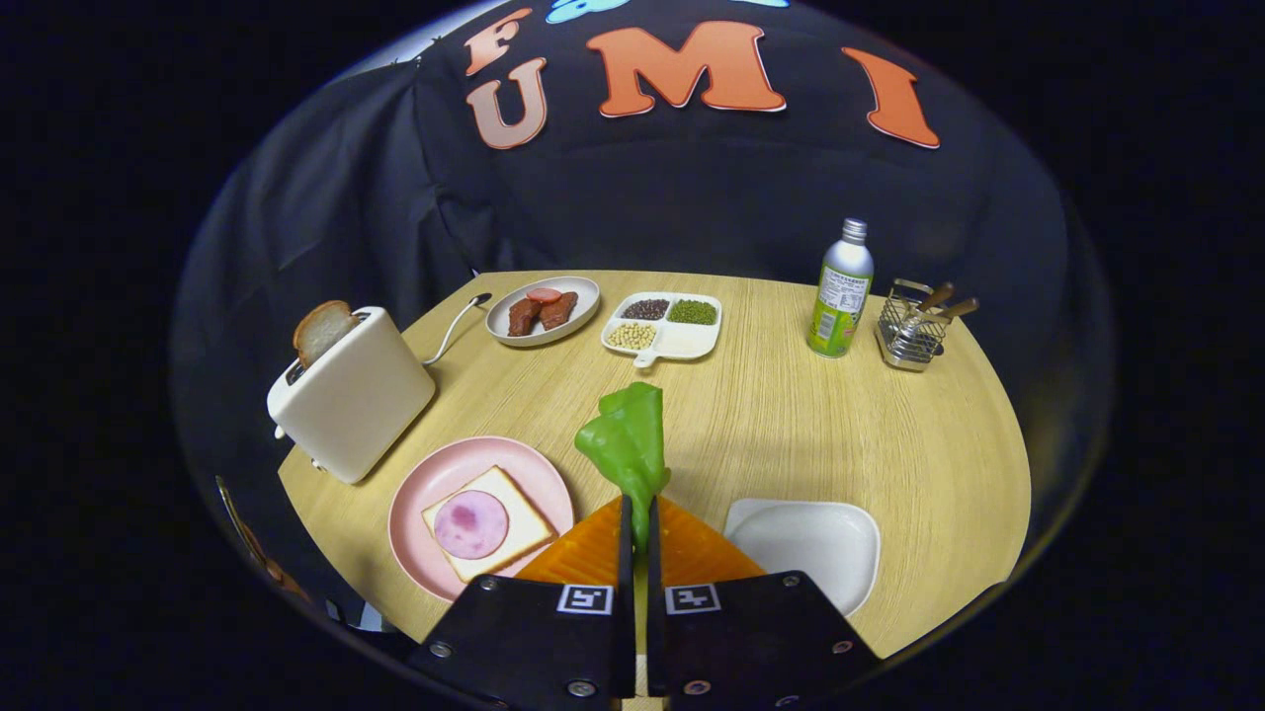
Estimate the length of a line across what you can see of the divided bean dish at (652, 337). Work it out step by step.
Physical span ≈ 16.6 cm
Edges: (602, 329), (718, 329)
Apparent span = 718 − 602 = 116 px
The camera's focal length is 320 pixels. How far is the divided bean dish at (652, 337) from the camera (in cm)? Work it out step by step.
Depth = focal length × physical span / apparent span = 320 × 16.6 / 116 = 45.8 cm
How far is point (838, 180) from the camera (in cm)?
40.4
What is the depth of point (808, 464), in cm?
26.8
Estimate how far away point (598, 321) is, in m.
0.514
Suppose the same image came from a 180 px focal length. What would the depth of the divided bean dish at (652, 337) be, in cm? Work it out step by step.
Depth = focal length × physical span / apparent span = 180 × 16.6 / 116 = 25.8 cm
